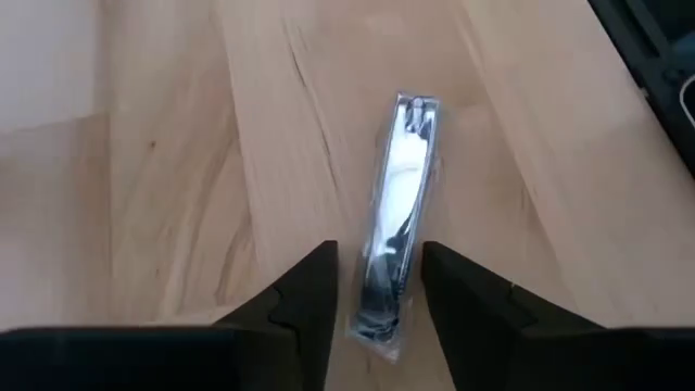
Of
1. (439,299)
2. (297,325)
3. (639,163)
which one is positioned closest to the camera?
(297,325)

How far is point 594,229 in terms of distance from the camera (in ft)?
0.348

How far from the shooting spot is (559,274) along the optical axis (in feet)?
0.335

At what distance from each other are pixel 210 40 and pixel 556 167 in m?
0.127

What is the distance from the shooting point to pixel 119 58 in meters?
0.124

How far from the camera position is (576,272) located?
102 millimetres

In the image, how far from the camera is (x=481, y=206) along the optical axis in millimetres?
104

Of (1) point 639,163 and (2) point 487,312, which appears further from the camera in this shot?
(1) point 639,163

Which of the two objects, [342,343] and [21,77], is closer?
[342,343]

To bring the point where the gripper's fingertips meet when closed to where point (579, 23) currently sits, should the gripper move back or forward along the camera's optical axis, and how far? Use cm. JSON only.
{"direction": "forward", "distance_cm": 1.9}

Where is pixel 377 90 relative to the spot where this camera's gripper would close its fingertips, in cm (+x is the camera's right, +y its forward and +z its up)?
(-0.1, 0.7, 5.5)

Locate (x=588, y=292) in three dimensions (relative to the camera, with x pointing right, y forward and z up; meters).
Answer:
(0.069, 0.101, -0.027)

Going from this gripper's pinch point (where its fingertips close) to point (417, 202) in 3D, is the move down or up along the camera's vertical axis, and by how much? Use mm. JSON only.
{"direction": "up", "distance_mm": 18}

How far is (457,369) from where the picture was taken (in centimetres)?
8.1

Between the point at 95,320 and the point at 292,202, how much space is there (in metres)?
0.065

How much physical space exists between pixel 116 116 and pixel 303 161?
0.218 feet

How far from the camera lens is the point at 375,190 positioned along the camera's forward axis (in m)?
0.104

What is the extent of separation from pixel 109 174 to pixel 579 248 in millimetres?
148

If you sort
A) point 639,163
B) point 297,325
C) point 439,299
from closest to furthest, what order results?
point 297,325 < point 439,299 < point 639,163

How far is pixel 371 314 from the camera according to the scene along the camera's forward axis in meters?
0.093

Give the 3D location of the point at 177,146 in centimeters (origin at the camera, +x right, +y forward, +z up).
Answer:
(-5.6, 11.4, 1.7)

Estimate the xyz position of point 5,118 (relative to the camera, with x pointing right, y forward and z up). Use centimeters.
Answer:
(-11.6, 11.8, 2.7)

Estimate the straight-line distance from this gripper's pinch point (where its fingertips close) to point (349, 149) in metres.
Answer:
0.036

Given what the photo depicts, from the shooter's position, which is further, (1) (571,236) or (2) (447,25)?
(2) (447,25)

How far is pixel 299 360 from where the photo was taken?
0.204ft

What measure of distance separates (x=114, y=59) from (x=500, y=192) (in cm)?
13.9

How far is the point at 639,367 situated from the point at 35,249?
5.61 inches
